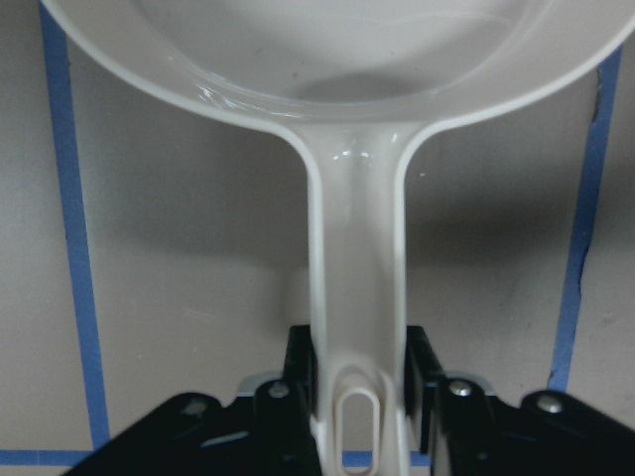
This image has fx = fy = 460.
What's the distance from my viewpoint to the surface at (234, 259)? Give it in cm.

That's 22 cm.

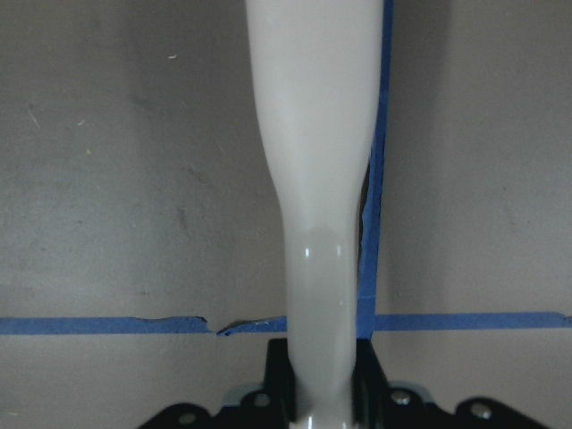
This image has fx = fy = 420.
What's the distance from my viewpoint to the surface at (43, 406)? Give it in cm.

That's 23 cm.

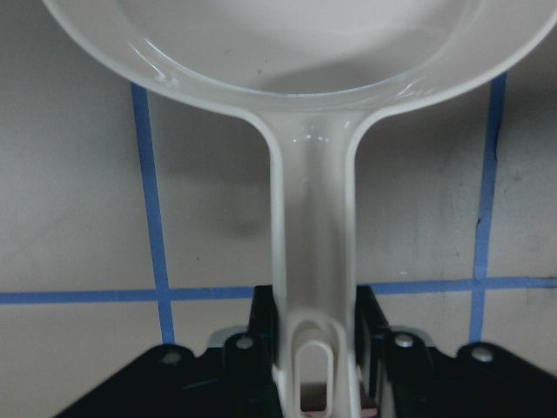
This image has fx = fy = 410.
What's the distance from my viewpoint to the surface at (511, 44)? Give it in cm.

That's 15 cm.

